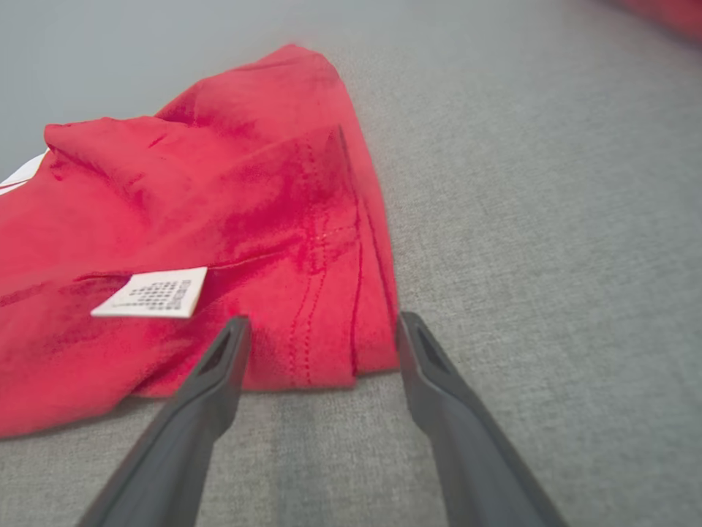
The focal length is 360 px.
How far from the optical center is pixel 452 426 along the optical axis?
71 millimetres

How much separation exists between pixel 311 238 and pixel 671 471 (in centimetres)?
11.6

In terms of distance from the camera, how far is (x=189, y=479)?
0.06 meters

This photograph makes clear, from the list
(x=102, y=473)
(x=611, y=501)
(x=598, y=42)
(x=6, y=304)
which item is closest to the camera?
(x=611, y=501)

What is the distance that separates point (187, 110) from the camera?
22.1cm

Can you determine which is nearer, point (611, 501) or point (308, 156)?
point (611, 501)

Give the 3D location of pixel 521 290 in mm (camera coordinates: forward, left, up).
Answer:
(112, -50, -8)

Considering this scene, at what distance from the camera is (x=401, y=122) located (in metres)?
0.18

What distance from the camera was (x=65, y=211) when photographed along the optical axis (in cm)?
20.3

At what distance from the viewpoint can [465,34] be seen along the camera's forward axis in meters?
0.22

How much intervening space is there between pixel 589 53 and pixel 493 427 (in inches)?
7.02

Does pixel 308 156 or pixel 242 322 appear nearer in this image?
pixel 242 322

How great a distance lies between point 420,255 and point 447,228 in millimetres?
14

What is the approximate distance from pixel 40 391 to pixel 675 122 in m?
0.25

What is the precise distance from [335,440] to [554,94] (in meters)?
0.16

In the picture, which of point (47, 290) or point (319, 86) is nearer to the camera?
point (47, 290)

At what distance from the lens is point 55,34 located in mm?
517

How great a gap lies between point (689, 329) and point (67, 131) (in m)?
0.31

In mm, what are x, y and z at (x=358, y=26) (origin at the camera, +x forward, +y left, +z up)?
(281, -5, 174)

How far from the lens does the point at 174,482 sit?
5.6 cm

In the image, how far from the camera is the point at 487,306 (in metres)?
0.11

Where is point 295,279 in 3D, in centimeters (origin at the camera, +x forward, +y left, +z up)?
(12.8, 2.0, -0.6)

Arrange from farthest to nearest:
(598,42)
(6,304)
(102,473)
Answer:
(598,42) → (6,304) → (102,473)
